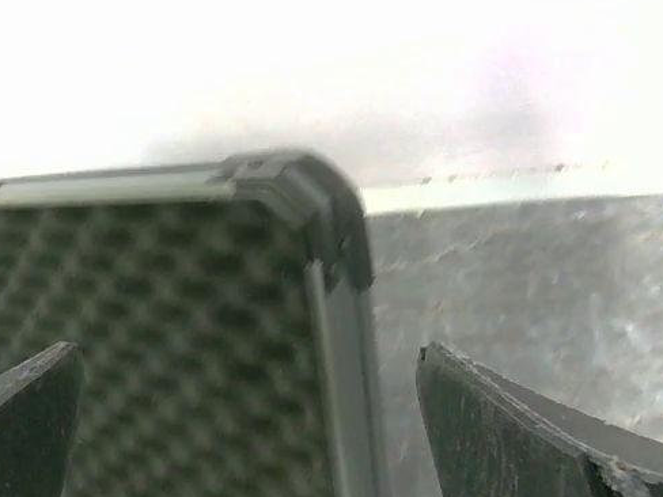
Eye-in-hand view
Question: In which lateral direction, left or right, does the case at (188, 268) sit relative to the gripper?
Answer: left

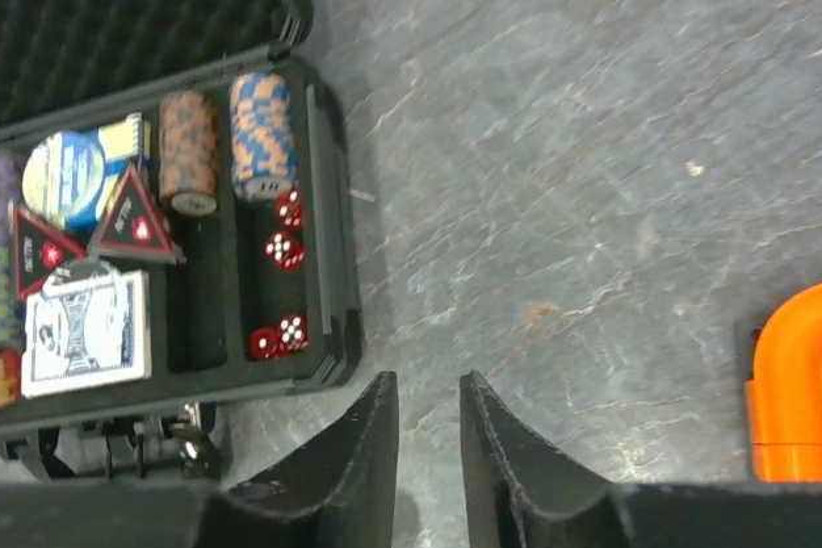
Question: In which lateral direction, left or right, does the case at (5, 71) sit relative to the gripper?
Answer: left

